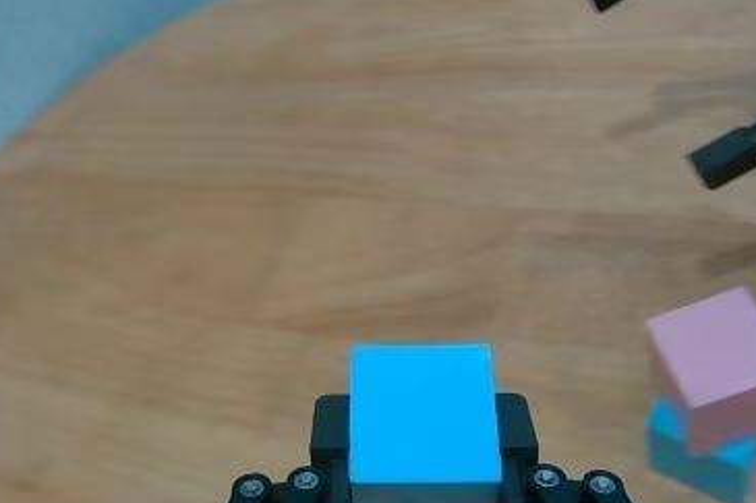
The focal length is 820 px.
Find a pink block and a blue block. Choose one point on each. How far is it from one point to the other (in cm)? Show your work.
Pink block: pixel (725, 369), depth ≈ 21.5 cm
Blue block: pixel (427, 462), depth ≈ 14.9 cm
Gap across the image ≈ 8.4 cm
Depth gap = 21.5 - 14.9 = 6.6 cm
Distance = sqrt(gap across the image^2 + depth gap^2) = sqrt(8.4^2 + 6.6^2) = 10.7 cm
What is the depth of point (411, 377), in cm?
16.0
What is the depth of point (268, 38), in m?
0.50
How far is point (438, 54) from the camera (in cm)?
44.0
